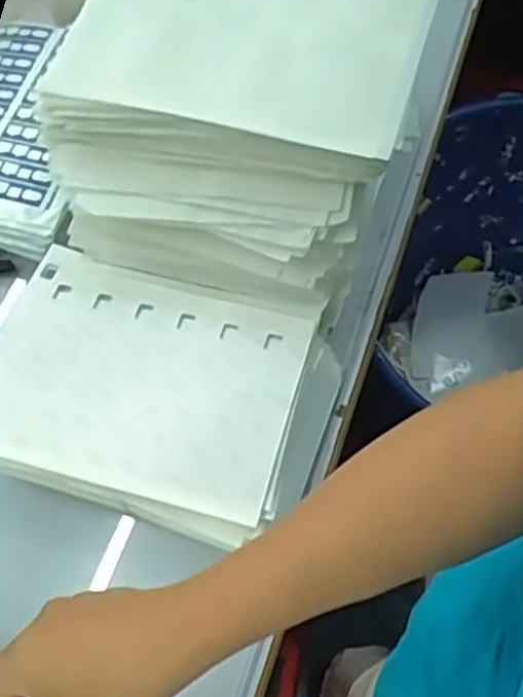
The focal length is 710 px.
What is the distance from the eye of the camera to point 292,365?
56.2cm

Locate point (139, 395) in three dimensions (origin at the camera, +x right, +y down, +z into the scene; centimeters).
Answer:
(-9.5, 3.6, 55.8)

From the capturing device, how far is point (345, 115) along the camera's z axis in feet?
1.774

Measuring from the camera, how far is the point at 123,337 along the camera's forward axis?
58.0 centimetres

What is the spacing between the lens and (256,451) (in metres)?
0.525

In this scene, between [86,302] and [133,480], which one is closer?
[133,480]

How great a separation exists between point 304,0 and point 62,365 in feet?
1.177

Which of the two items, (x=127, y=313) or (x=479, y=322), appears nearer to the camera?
(x=127, y=313)

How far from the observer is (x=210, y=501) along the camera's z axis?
1.686 feet

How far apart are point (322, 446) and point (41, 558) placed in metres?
0.246

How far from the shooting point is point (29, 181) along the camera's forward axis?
64.7 cm

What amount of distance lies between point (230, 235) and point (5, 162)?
0.836 feet

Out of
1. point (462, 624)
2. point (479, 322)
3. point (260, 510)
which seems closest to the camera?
point (462, 624)

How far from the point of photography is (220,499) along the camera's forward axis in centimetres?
51.4

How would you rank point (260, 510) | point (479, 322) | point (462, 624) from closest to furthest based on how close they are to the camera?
point (462, 624)
point (260, 510)
point (479, 322)

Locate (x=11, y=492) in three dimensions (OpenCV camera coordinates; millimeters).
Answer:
(-201, 116, 583)

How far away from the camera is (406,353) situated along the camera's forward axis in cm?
127.0

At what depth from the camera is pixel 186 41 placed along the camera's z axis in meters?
0.599

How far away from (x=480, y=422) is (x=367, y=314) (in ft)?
1.114

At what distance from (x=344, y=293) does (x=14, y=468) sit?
29.2cm

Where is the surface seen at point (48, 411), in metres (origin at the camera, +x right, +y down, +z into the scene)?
(-0.164, 0.049, 0.556)

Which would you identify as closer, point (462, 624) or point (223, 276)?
point (462, 624)

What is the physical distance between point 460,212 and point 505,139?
0.158 meters
